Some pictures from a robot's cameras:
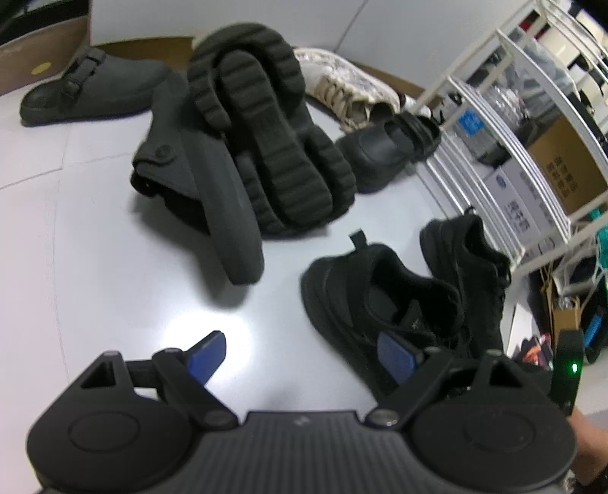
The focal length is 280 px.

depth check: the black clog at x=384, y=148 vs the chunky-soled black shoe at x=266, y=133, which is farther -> the black clog
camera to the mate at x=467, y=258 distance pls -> roughly 368 mm
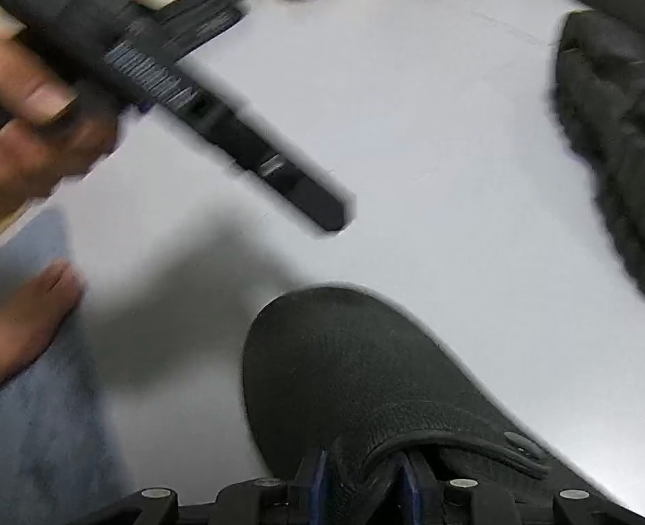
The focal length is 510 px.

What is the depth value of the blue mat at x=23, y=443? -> roughly 346 mm
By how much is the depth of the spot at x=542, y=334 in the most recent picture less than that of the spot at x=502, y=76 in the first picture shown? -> 276 mm
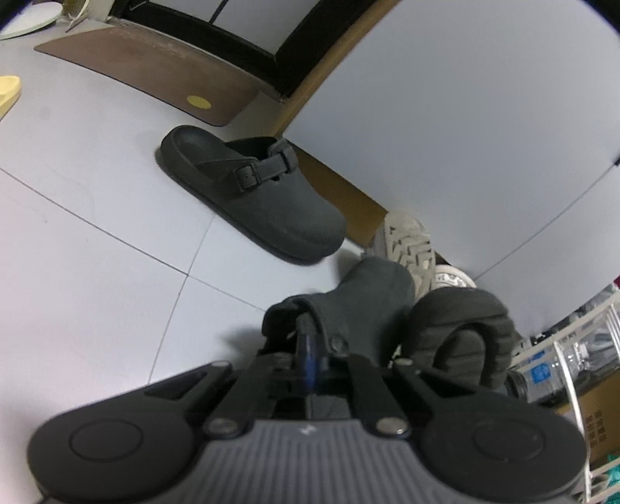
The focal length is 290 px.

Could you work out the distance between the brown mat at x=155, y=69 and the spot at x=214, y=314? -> roughly 578 mm
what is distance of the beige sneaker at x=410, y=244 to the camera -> roughly 383 mm
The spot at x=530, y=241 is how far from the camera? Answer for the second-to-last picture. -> roughly 345 mm
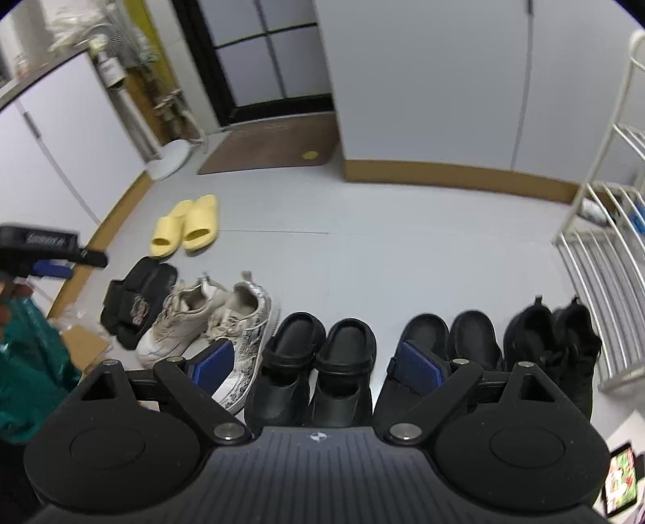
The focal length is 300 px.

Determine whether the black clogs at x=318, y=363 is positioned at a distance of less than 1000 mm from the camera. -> yes
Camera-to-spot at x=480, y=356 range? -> roughly 485 mm
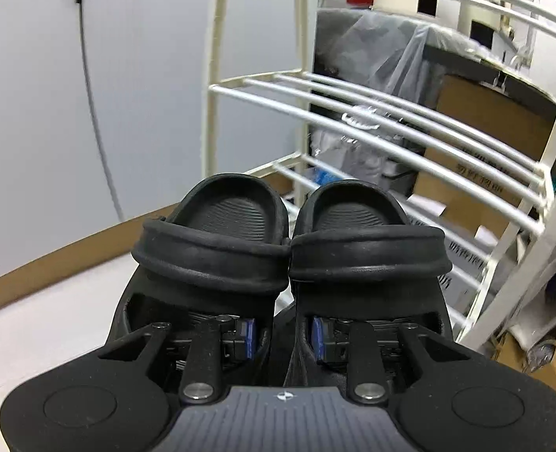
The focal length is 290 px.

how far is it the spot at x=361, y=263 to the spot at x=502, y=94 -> roughly 598 mm
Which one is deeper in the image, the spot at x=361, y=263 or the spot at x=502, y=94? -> the spot at x=502, y=94
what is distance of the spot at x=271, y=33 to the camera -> roughly 508 mm
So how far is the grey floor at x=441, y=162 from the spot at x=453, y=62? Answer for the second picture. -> roughly 166 mm
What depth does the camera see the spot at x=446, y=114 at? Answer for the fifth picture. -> roughly 536 mm
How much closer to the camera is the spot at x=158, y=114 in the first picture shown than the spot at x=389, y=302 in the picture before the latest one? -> 385 mm
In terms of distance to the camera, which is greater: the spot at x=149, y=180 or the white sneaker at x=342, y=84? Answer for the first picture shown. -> the white sneaker at x=342, y=84
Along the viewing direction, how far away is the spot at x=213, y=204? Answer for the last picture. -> roughly 194 mm
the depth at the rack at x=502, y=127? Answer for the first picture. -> roughly 462 mm
